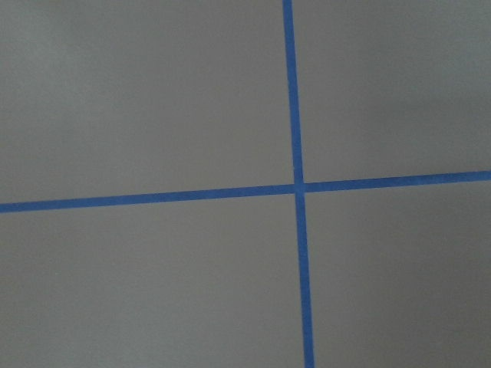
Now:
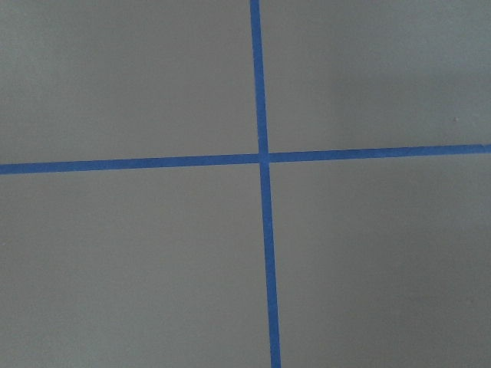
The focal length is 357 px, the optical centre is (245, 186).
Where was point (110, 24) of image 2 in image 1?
[148, 62]
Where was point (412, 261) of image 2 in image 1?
[455, 293]
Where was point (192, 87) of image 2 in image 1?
[228, 120]
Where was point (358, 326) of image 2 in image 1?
[398, 358]
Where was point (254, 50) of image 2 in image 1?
[288, 81]
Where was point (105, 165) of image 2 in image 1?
[146, 198]
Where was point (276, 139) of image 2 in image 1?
[312, 169]
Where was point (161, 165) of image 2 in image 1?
[199, 197]
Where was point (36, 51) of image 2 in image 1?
[81, 91]
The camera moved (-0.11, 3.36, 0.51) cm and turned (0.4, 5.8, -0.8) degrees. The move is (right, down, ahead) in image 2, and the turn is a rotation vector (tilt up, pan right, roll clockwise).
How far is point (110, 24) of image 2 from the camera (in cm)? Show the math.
Same point in image 1: (148, 62)
Lens distortion: small
With the camera's turn undone = (148, 62) rotated by (-0.4, -5.8, 0.8) degrees = (110, 59)
Shift in y = 59 - 24 = 35 px
Pixels from centre = 59 - 186 = -127 px
Depth = (focal length * move down - pixels from centre * move ahead) / shift = (357 * 3.36 - (-127) * 0.51) / 35 = (1199.52 - (-64.77)) / 35 = 1264.29 / 35 = 36.1 cm
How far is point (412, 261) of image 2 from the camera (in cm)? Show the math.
Same point in image 1: (455, 293)
Lens distortion: small
With the camera's turn undone = (455, 293) rotated by (-0.4, -5.8, 0.8) degrees = (408, 293)
Shift in y = 293 - 261 = 32 px
Pixels from centre = 293 - 186 = 107 px
Depth = (focal length * move down - pixels from centre * move ahead) / shift = (357 * 3.36 - 107 * 0.51) / 32 = (1199.52 - 54.57) / 32 = 1144.95 / 32 = 35.8 cm
